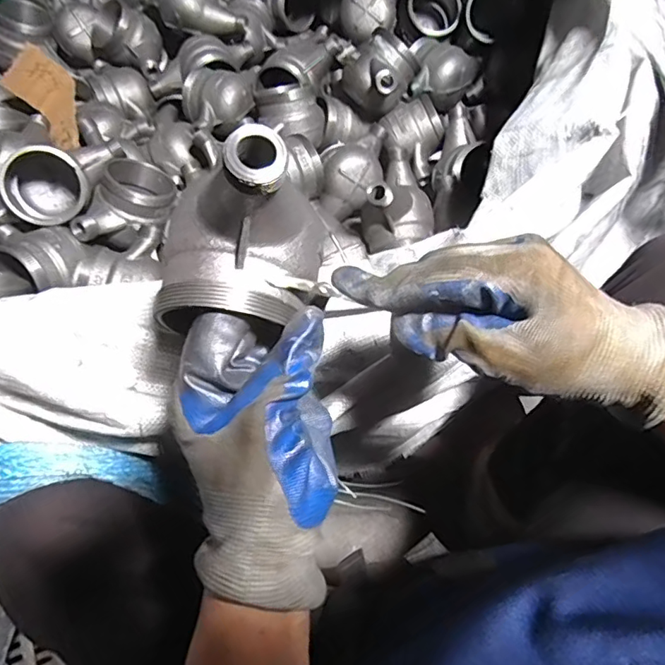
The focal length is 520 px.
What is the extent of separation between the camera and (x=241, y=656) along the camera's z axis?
238mm

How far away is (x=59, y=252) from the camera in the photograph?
518 mm

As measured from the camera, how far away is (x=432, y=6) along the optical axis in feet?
2.541

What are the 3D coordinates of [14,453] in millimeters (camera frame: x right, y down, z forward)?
(-234, 89, 385)

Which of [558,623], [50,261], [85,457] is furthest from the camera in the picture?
[50,261]

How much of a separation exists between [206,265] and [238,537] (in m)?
0.123

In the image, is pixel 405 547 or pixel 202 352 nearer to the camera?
pixel 202 352

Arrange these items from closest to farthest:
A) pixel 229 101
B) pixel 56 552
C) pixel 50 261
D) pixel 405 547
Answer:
1. pixel 56 552
2. pixel 50 261
3. pixel 229 101
4. pixel 405 547

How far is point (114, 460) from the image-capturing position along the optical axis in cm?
41.3

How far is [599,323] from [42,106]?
2.331 ft

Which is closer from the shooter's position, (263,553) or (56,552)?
(263,553)

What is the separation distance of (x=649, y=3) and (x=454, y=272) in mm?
546

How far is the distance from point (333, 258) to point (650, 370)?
41.3 cm

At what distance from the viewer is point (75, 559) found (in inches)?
13.14

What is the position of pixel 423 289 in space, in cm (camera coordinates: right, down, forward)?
(4.3, -2.0, 24.2)

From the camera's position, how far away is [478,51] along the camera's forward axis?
74.3 cm

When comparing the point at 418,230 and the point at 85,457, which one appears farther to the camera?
the point at 418,230

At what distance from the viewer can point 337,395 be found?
1.253ft

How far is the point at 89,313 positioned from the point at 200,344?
205 millimetres

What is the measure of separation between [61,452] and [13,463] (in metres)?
0.032

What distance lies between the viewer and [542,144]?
442 mm

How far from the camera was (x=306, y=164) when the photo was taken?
593mm

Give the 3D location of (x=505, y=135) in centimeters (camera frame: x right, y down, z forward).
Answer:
(16.0, -18.2, 48.0)
